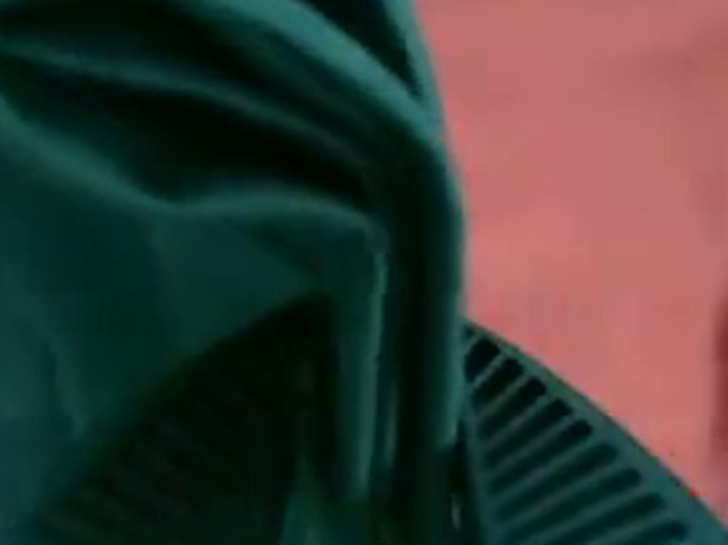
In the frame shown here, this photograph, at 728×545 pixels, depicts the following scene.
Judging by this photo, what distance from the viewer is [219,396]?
0.383ft

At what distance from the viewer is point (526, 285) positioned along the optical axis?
231 millimetres

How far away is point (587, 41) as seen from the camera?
0.23m

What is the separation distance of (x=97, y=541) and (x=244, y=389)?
25 millimetres

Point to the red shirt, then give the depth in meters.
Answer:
[660, 122], 0.237 meters

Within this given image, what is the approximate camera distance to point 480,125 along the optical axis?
225mm

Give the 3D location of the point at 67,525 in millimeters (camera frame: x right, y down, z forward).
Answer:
(-24, 21, 98)

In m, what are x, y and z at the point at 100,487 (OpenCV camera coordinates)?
(-0.023, 0.019, 0.103)

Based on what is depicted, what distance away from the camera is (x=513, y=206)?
0.23m

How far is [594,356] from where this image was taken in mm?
238

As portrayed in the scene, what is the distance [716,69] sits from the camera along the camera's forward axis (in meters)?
0.24

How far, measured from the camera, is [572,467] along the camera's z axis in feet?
0.35
